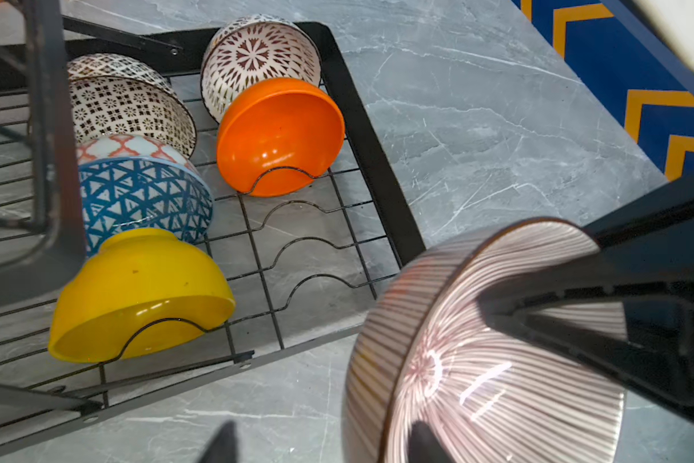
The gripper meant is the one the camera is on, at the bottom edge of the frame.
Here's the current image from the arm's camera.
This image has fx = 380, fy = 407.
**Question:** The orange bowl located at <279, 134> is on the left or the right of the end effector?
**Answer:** Left

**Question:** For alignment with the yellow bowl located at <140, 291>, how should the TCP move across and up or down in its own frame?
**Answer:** Left: 10.2 centimetres, down: 3.7 centimetres

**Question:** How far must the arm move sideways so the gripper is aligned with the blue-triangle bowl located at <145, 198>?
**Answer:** Left: 11.9 centimetres

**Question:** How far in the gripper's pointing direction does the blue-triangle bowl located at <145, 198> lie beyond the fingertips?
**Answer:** 16.9 centimetres

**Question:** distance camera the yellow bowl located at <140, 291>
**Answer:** 21.0 centimetres

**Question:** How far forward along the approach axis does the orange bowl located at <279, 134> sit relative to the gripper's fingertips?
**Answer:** 28.2 centimetres

